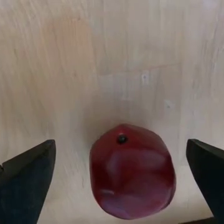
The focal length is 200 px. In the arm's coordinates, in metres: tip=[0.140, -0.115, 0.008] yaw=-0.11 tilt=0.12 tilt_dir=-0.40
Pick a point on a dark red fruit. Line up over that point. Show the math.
Dark red fruit: pixel (132, 171)
Where the gripper would land: (120, 147)
Offset right in the picture: about 0.003 m
Offset up in the picture: about -0.004 m
Picture right, in the arm's axes = (cos(yaw), sin(yaw)) = (cos(-0.11), sin(-0.11)) = (0.994, -0.110)
Picture up, in the arm's axes = (-sin(yaw), cos(yaw)) = (0.110, 0.994)
Move = offset right * picture right + offset up * picture up = 0.003 * (0.994, -0.110) + (-0.004) * (0.110, 0.994) = (0.003, -0.004) m
Goal = tip + move = (0.140, -0.115) + (0.003, -0.004) = (0.143, -0.119) m
Distance to move = sqrt(0.003^2 + (-0.004)^2) = 0.005 m
Lined up already (within 0.02 m)? 0.005 < 0.02, so yes
